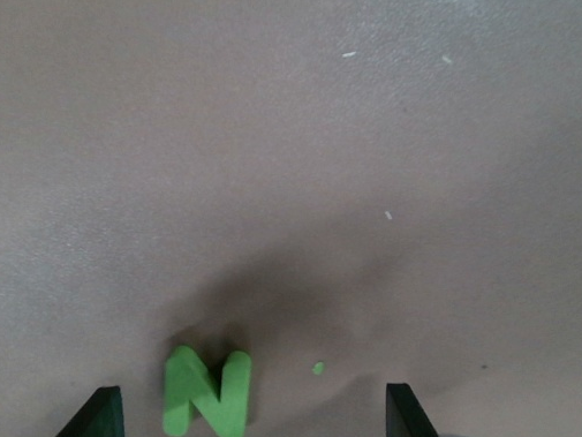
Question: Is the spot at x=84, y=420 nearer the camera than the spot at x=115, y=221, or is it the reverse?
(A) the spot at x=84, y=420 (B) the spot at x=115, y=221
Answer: (A) the spot at x=84, y=420

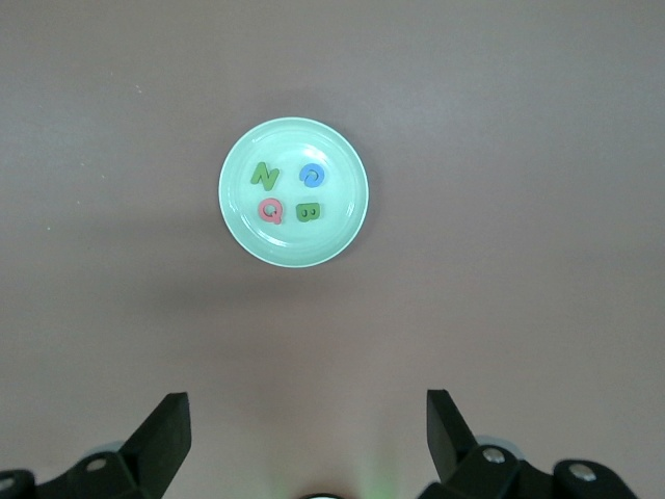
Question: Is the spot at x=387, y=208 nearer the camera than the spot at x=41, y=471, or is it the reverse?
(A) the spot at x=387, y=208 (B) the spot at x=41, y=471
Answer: (A) the spot at x=387, y=208

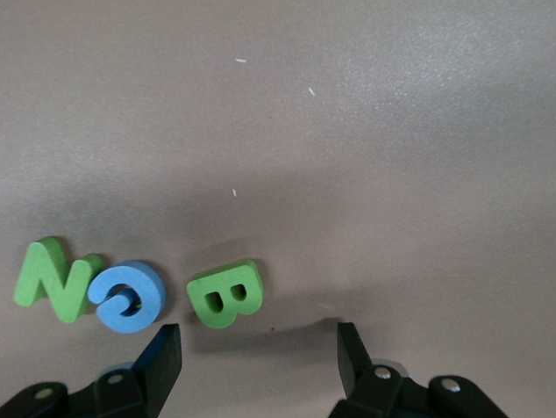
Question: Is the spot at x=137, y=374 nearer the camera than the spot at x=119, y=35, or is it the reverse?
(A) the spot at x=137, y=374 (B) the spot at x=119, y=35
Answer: (A) the spot at x=137, y=374

